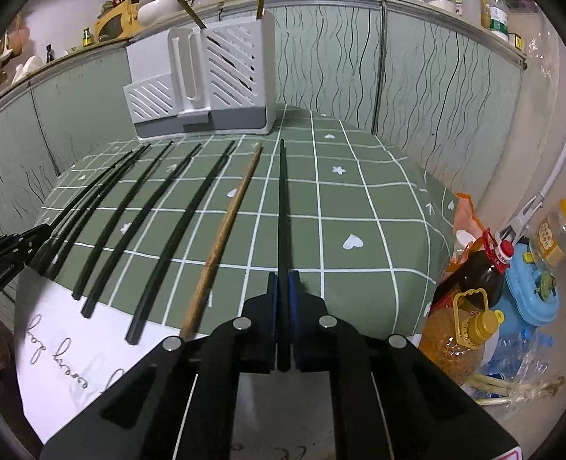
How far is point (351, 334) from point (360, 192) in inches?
6.08

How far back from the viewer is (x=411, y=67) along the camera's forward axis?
0.372 m

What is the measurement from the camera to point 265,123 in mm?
284

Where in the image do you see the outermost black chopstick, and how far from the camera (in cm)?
[282,197], 19.2 cm

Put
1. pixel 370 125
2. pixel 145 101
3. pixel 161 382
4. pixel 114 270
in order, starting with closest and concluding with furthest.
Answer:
pixel 161 382
pixel 114 270
pixel 145 101
pixel 370 125

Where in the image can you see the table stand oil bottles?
(465, 321)

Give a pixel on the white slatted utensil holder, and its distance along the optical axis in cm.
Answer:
[210, 80], 23.9 cm

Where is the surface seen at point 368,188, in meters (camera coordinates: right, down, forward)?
(0.083, -0.040, 0.205)

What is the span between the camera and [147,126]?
0.294m

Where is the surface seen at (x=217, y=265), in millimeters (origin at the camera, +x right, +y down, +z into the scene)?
(-44, 24, 147)

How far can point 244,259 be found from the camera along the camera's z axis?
15.1 cm

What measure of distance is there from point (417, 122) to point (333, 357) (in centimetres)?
61.9

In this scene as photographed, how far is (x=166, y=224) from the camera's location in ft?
0.567

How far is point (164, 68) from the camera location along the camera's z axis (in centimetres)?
23.4

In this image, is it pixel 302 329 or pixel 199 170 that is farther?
pixel 199 170

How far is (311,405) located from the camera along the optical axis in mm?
87

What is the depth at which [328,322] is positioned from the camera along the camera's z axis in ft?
0.263

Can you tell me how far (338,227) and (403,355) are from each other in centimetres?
11.9

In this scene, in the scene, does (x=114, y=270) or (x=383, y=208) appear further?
(x=383, y=208)

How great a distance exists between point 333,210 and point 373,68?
0.493 metres
